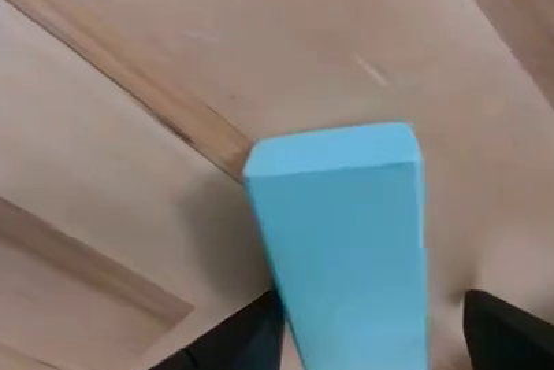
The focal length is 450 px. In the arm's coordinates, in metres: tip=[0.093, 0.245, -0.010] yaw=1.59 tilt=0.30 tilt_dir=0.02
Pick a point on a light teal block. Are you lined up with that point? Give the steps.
Light teal block: at (345, 252)
Going straight down, the gripper lands at: (380, 308)
Offset right in the image ≈ -0.008 m
Offset up in the image ≈ 0.026 m
Image right, in the arm's axes = (cos(yaw), sin(yaw)) = (cos(1.59), sin(1.59)) = (-0.019, 1.000)
Image up, in the arm's axes = (-sin(yaw), cos(yaw)) = (-1.000, -0.019)
Move = offset right × image right + offset up × image up = -0.008 × (-0.019, 1.000) + 0.026 × (-1.000, -0.019) = (-0.026, -0.008) m
New position = tip + move = (0.093, 0.245) + (-0.026, -0.008) = (0.067, 0.237) m
Length of the move = √((-0.026)² + (-0.008)²) = 0.027 m
Lined up (within 0.02 m)? 0.027 ≥ 0.02, so no
